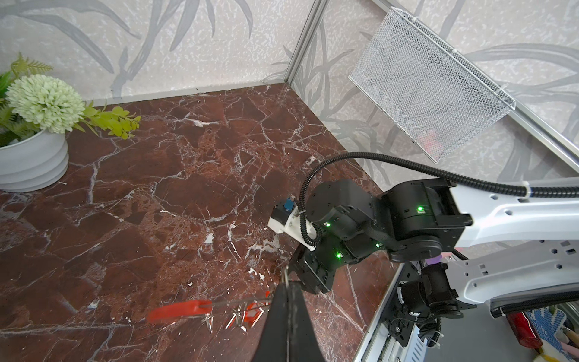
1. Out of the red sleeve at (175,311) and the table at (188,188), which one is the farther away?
The table, it's more distant.
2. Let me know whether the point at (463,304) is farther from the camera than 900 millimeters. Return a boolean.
false
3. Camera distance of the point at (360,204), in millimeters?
Roughly 242 millimeters from the viewpoint.
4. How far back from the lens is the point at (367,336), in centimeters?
The point at (367,336) sits about 43 centimeters away.
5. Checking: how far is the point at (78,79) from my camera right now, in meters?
I'd say 0.43 meters.
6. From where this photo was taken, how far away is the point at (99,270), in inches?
Roughly 12 inches.
